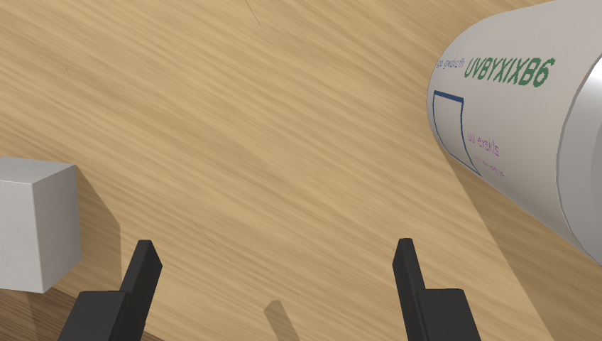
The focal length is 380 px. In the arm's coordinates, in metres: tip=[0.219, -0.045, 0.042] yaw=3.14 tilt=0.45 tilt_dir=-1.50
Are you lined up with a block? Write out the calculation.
Block: pixel (37, 223)
Where the gripper would land: (287, 198)
Gap right in the image ≈ -0.114 m
Gap up in the image ≈ 0.000 m
Image right, in the arm's axes = (cos(yaw), sin(yaw)) = (cos(3.14), sin(3.14)) = (-1.000, 0.002)
Image up, in the arm's axes = (-sin(yaw), cos(yaw)) = (-0.002, -1.000)
Move = gap right × image right + gap up × image up = -0.114 × (-1.000, 0.002) + 0.000 × (-0.002, -1.000) = (0.114, 0.000) m
New position = tip + move = (0.219, -0.045) + (0.114, 0.000) = (0.333, -0.045) m
Length of the move = √(0.114² + 0.000²) = 0.114 m
Lined up (within 0.02 m)? 0.114 ≥ 0.02, so no
